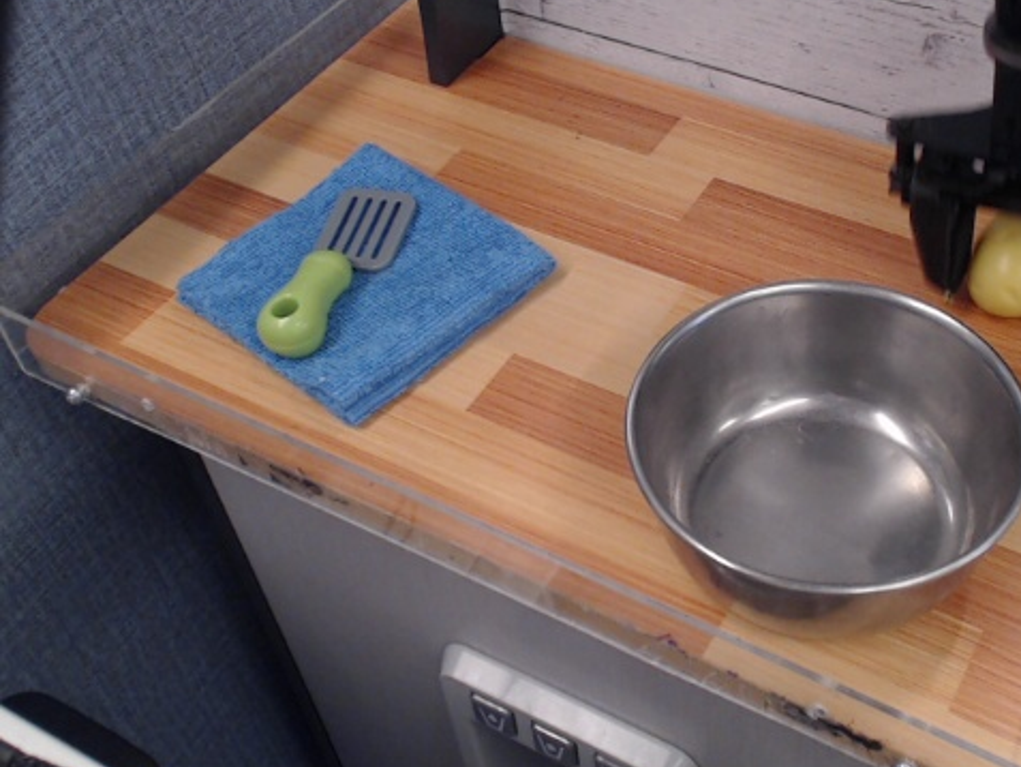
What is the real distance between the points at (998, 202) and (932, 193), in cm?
2.3
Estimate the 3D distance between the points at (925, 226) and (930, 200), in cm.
1.2
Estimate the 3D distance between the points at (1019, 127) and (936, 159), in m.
0.040
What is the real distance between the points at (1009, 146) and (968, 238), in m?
0.065
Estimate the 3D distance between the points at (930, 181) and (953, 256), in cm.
3.2
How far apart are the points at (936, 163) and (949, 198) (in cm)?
1.3
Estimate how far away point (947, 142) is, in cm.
43.4
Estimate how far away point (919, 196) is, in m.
0.445
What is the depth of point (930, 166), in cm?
44.5
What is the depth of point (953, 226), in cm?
44.8
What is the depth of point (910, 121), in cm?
44.4
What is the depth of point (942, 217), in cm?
44.7
